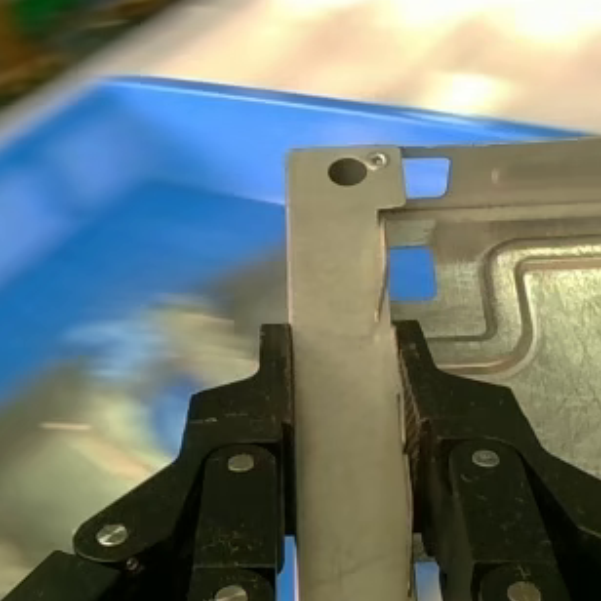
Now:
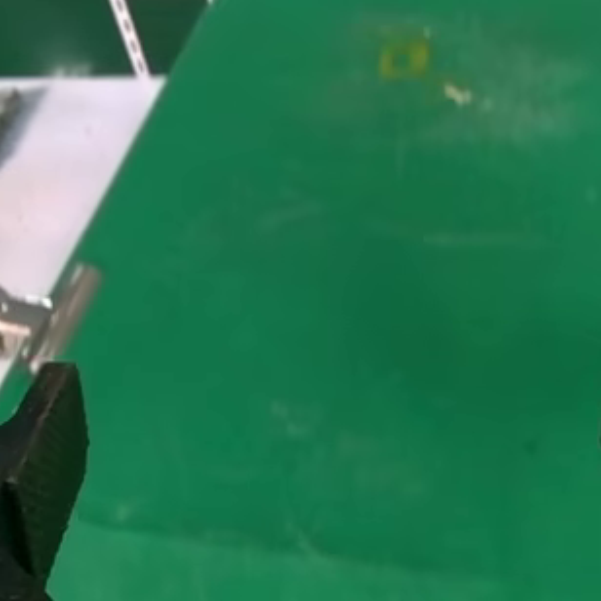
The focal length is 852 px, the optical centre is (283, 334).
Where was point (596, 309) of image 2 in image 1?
out of view
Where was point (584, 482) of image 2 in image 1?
out of view
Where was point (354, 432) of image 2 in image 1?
out of view
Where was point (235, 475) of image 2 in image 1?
out of view
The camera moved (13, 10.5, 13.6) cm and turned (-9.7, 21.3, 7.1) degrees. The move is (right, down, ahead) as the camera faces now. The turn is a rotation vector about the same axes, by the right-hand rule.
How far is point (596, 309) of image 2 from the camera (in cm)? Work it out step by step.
Same point in image 1: out of view, so can't triangulate
Depth by eye ~ 41.2 cm
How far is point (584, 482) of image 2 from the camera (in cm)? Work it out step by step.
Same point in image 1: out of view, so can't triangulate
Depth by eye ~ 35.3 cm
